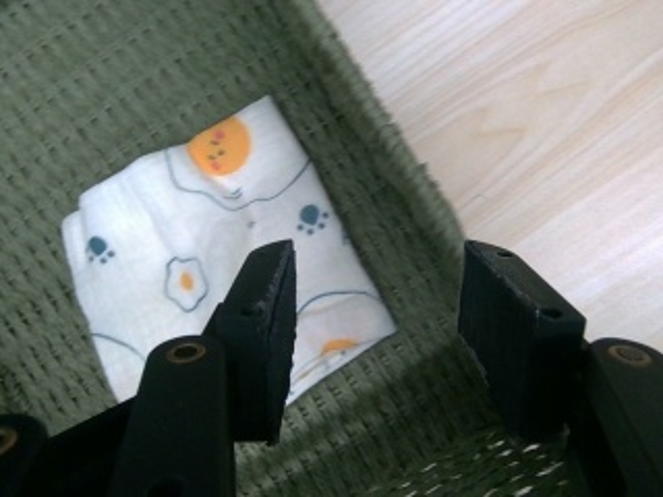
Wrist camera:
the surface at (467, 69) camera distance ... 24.0 centimetres
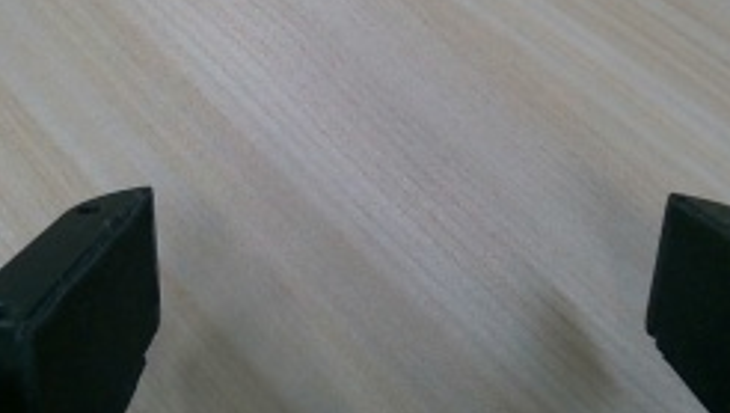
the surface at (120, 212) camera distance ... 8.0 centimetres
